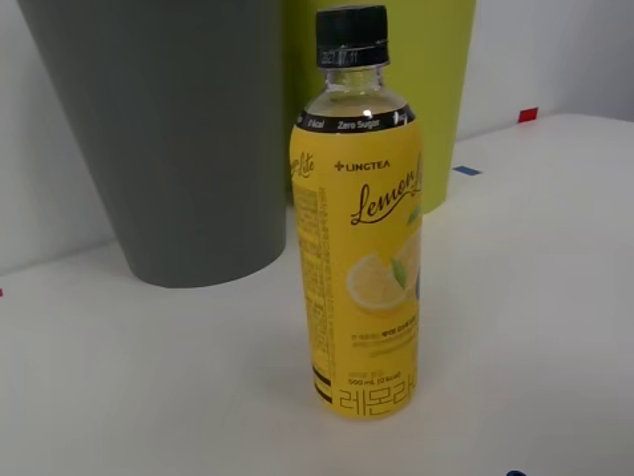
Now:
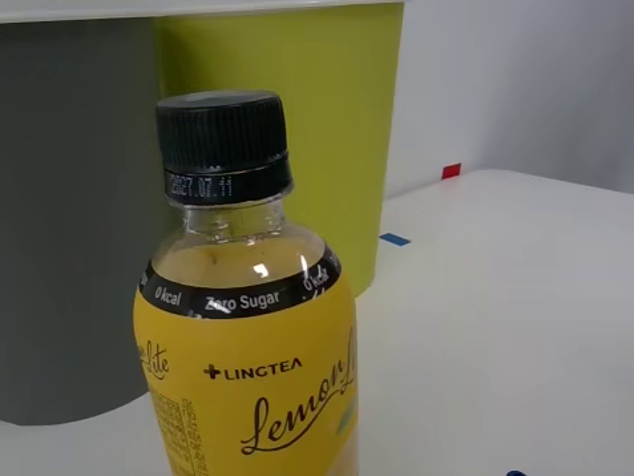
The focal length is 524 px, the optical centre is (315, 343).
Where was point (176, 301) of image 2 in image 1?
[321, 125]
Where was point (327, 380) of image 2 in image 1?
[404, 181]
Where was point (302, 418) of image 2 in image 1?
[387, 202]
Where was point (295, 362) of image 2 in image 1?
[386, 163]
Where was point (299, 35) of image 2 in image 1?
out of view
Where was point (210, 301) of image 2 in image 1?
[341, 123]
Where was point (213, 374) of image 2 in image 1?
[339, 167]
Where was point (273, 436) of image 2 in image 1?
[370, 212]
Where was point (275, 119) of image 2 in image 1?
[382, 17]
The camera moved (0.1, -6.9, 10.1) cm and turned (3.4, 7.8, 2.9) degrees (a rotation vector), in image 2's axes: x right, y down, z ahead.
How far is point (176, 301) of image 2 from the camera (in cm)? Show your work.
Same point in image 1: (321, 125)
Lens distortion: small
With the camera's turn undone = (321, 125) rotated by (-3.4, -7.8, -2.9) degrees = (240, 161)
Shift in y = 161 − 301 = -140 px
Pixels from centre = 161 − 343 = -182 px
Depth = (focal length × move down − pixels from centre × move ahead) / shift = (524 × (-6.9) − (-182) × 10.1) / (-140) = (-3615.6 − (-1838.2)) / (-140) = -1777.4 / (-140) = 12.7 cm
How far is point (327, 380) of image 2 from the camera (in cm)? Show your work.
Same point in image 1: (404, 181)
Lens distortion: small
With the camera's turn undone = (404, 181) rotated by (-3.4, -7.8, -2.9) degrees = (324, 214)
Shift in y = 214 − 380 = -166 px
Pixels from centre = 214 − 343 = -129 px
Depth = (focal length × move down − pixels from centre × move ahead) / shift = (524 × (-6.9) − (-129) × 10.1) / (-166) = (-3615.6 − (-1302.9)) / (-166) = -2312.7 / (-166) = 13.9 cm
